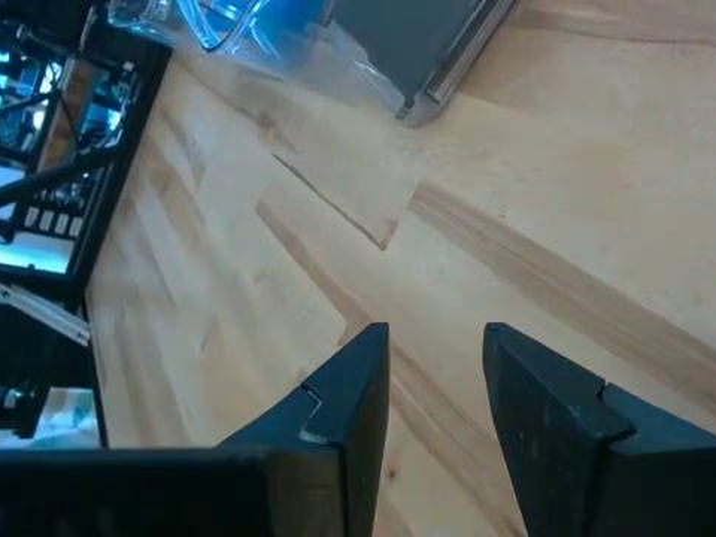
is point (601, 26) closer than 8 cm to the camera no
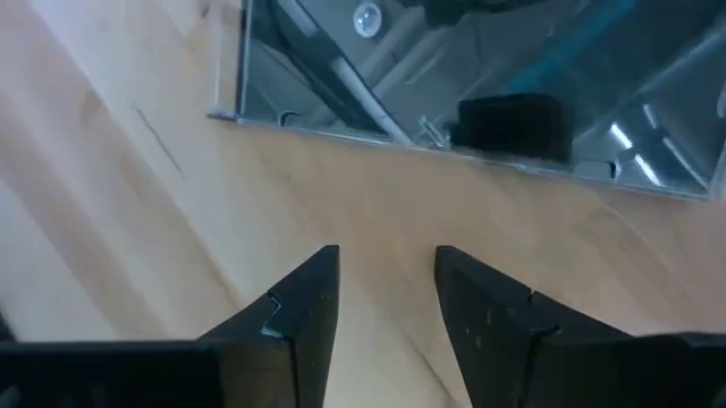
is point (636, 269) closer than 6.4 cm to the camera no
